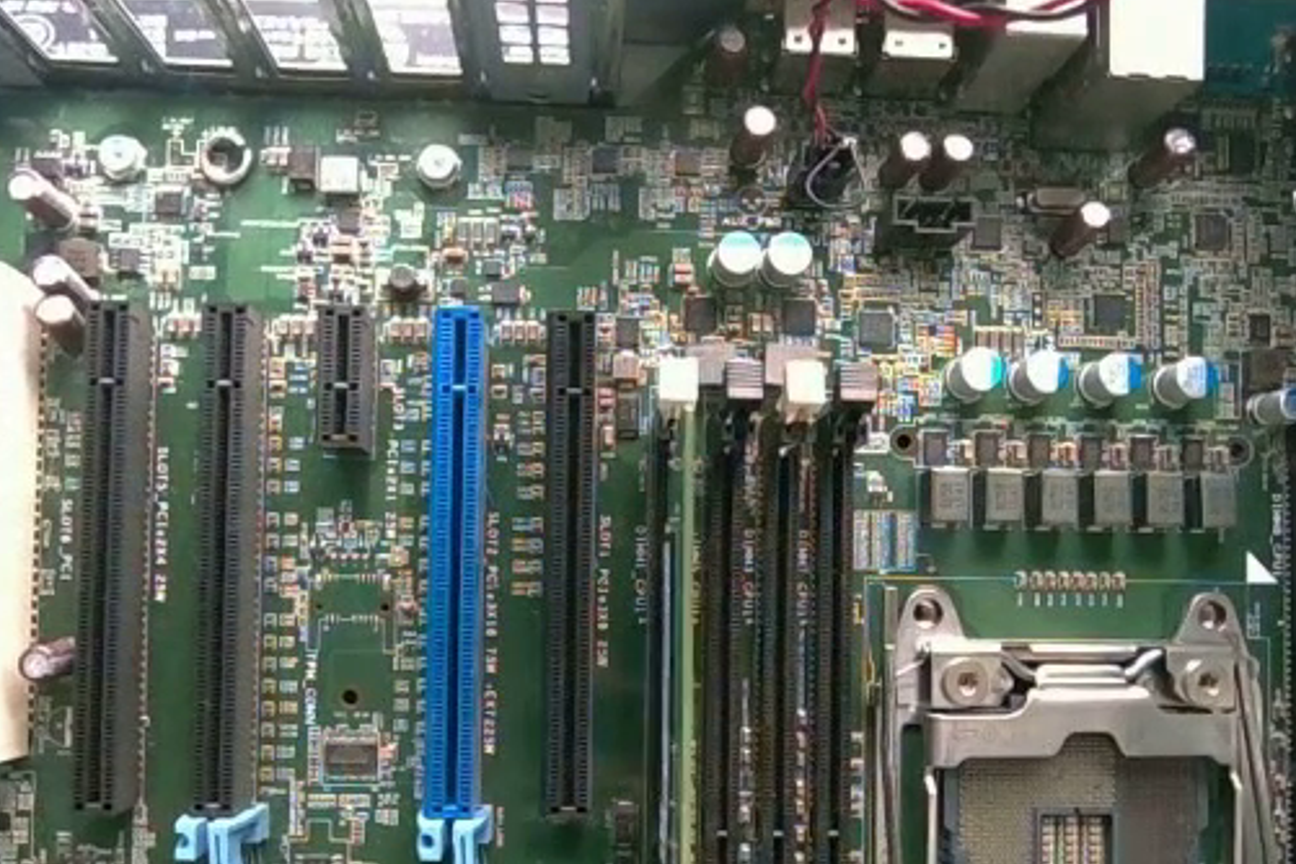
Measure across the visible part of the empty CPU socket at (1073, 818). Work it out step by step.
True span ≈ 6.1 cm
Endpoints: (927, 818), (1250, 818)
Span in the image = 1250 − 927 = 323 px
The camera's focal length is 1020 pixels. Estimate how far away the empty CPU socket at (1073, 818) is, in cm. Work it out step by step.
Distance from the camera = focal length × true span / span in the image = 1020 × 6.1 / 323 = 19.3 cm
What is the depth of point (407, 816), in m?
0.187
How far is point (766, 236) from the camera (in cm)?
19.4
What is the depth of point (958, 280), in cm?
19.6
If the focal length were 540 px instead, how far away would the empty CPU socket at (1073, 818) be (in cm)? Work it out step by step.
Distance from the camera = focal length × true span / span in the image = 540 × 6.1 / 323 = 10.2 cm
